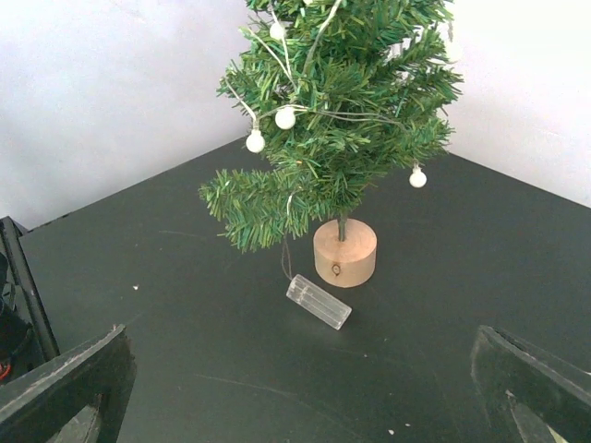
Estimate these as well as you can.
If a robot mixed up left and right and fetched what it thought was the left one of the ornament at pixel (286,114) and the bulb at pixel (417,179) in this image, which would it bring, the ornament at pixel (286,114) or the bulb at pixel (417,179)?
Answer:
the bulb
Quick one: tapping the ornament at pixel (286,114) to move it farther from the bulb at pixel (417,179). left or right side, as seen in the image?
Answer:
right
